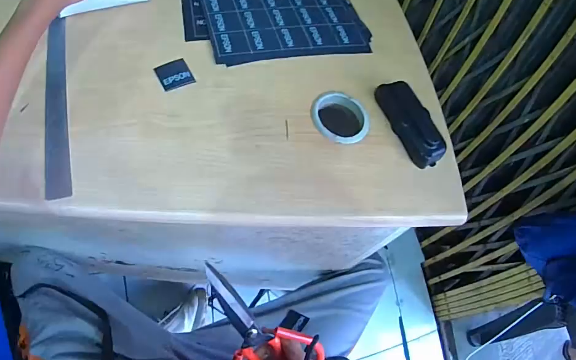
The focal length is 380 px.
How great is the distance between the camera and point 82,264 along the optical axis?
2.373 feet

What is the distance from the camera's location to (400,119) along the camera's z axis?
42.0 cm

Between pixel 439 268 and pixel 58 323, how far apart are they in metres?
1.053

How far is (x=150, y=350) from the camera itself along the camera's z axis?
491 millimetres

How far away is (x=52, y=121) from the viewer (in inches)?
14.07

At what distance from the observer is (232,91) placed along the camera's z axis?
0.415m

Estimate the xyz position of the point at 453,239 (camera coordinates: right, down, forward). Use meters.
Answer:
(0.496, 0.170, 1.029)

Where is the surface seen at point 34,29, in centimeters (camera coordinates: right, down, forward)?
(-23.3, -14.8, 27.9)

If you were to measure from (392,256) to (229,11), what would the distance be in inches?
37.53

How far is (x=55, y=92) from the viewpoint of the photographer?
37.2 centimetres

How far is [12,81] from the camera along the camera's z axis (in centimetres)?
26.6

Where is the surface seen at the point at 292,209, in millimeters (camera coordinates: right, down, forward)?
(5, 29, 371)

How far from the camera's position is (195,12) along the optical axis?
46.1 cm

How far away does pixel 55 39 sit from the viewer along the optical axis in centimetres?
40.9

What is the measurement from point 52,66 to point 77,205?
0.661 feet
